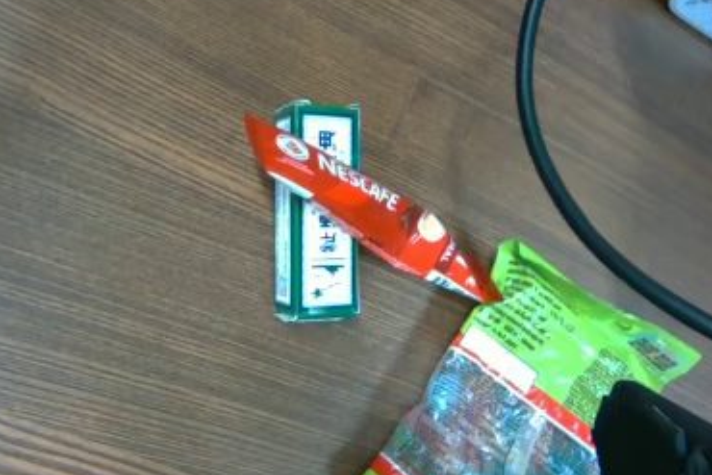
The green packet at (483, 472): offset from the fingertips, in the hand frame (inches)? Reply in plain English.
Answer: The hand-frame displacement from the fingertips to the green packet at (483, 472) is 3.8 inches to the right, 7.3 inches down and 5.7 inches forward.
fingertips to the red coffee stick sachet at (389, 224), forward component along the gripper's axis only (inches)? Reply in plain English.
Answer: The gripper's remaining advance to be level with the red coffee stick sachet at (389, 224) is 7.0 inches.
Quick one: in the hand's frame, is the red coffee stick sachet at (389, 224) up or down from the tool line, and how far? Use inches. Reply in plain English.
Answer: The TCP, moving up or down in the gripper's own frame to center on the red coffee stick sachet at (389, 224), needs to go 2.5 inches down.
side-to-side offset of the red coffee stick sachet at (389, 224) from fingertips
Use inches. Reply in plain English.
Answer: The left-right offset of the red coffee stick sachet at (389, 224) with respect to the end effector is 1.8 inches to the right.
